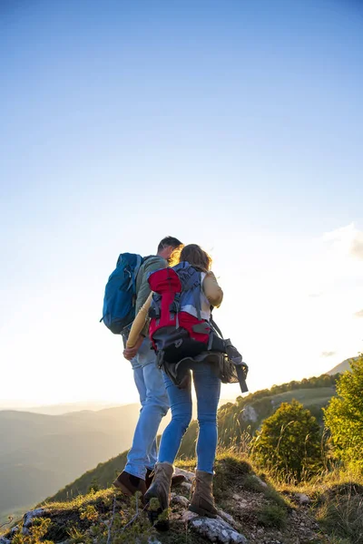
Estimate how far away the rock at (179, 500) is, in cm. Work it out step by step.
Endpoints: (170, 498), (188, 503)
Actual size ≈ 20.2 cm
Size in the image = sqrt((188 - 170)^2 + (503 - 498)^2) = 19 px
Focal length ≈ 390 px
Distance from the camera = focal length * actual size / size in the image = 390 * 20.2 / 19 = 414.6 cm
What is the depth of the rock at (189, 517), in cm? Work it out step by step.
Endpoints: (181, 516), (198, 516)
Actual size ≈ 15.6 cm
Size in the image = 198 - 181 = 17 px
Distance from the camera = focal length * actual size / size in the image = 390 * 15.6 / 17 = 357.9 cm
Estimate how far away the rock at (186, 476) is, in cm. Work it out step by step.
Endpoints: (173, 472), (194, 478)
Actual size ≈ 29.2 cm
Size in the image = sqrt((194 - 173)^2 + (478 - 472)^2) = 22 px
Distance from the camera = focal length * actual size / size in the image = 390 * 29.2 / 22 = 517.6 cm
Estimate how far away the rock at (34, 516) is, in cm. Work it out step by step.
Endpoints: (23, 530), (44, 509)
Actual size ≈ 29.7 cm
Size in the image = sqrt((44 - 23)^2 + (530 - 509)^2) = 30 px
Distance from the camera = focal length * actual size / size in the image = 390 * 29.7 / 30 = 386.1 cm
